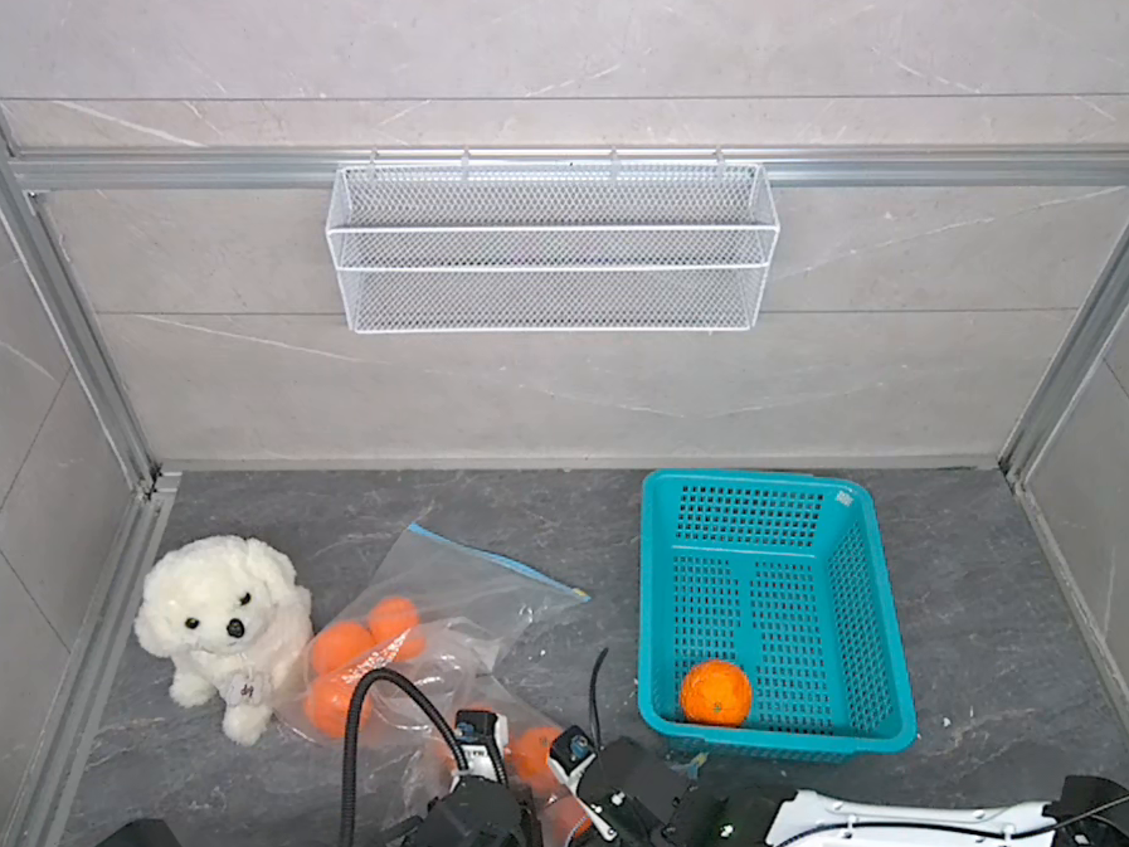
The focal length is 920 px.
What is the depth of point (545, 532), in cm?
116.2
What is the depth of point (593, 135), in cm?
92.5
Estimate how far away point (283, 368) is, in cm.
114.7
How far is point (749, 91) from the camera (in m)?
0.888
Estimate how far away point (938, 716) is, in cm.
99.1
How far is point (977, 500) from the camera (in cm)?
120.0
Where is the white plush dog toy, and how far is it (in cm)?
(233, 616), 86.2 cm
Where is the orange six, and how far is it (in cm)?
(388, 617), 100.5 cm
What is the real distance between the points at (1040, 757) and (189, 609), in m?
0.875
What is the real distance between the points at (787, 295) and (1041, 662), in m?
0.508
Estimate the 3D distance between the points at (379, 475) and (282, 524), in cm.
14.5
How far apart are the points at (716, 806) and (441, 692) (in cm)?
30.6
